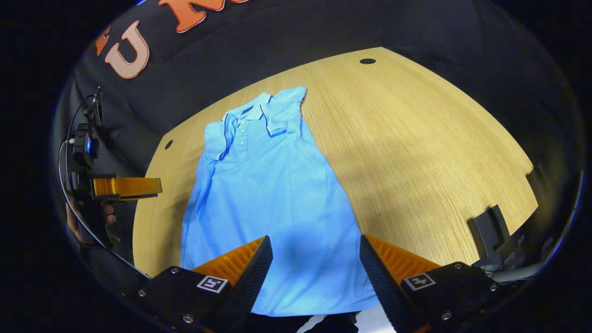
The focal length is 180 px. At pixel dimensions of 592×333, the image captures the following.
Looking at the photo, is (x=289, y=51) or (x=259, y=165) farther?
(x=289, y=51)

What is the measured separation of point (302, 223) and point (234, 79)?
0.607 meters

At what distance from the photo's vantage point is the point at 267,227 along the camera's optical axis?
0.249 metres

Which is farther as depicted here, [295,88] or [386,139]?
[295,88]

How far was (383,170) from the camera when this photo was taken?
0.236 metres

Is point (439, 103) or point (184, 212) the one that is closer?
point (439, 103)

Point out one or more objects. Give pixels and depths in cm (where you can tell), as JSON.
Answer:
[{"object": "shirt", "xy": [272, 202], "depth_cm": 27.1}, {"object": "dark bracket", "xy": [490, 230]}]

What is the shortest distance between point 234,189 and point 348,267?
0.778 ft

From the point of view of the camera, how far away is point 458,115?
224 millimetres

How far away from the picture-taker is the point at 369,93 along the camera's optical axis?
13.44 inches

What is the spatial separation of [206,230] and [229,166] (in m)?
0.149

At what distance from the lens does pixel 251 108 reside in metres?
0.463

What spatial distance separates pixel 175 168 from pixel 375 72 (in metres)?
0.653

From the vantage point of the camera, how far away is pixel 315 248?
20.8cm

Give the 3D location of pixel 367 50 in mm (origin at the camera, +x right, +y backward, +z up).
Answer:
(249, -489, 481)

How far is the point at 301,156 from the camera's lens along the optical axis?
0.988 ft

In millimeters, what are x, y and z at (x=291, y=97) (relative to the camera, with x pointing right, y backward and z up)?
(-14, -416, 192)

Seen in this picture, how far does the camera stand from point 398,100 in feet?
0.984
